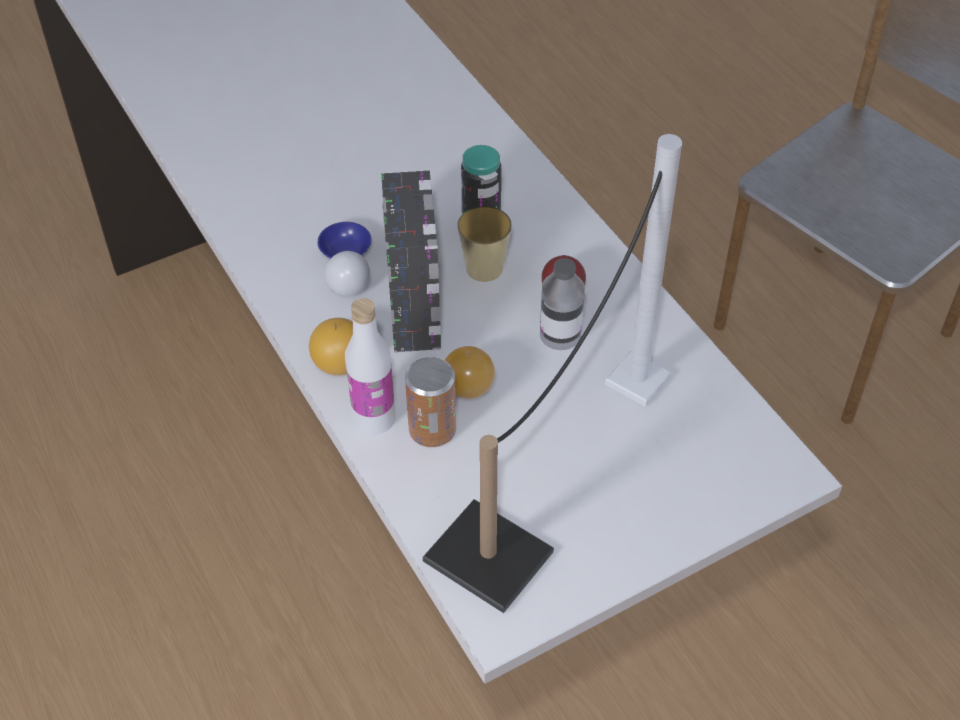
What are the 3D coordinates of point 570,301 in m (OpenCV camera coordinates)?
(0.127, -0.082, 1.920)

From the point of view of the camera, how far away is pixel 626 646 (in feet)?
8.975

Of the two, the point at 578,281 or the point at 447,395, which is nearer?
the point at 447,395

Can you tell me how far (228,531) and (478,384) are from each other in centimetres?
119.3

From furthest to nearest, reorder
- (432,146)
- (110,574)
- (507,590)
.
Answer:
(110,574)
(432,146)
(507,590)

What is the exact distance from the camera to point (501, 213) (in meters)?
2.051

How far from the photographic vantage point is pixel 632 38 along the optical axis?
13.101 feet

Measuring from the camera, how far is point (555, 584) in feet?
5.732

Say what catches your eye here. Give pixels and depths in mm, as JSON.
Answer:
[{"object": "can", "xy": [431, 402], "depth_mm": 1804}, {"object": "ball", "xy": [347, 273], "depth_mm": 2018}]

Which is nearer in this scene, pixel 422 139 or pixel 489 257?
pixel 489 257

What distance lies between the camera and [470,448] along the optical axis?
6.183 feet

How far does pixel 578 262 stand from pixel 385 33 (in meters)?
0.707

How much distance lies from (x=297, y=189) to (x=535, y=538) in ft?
2.513

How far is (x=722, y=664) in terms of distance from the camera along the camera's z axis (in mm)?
2710

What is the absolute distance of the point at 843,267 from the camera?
11.161ft

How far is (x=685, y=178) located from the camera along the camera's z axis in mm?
3610

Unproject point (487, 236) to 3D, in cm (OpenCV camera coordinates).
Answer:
(1.1, -18.8, 209.2)

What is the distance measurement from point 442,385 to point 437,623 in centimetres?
109.1
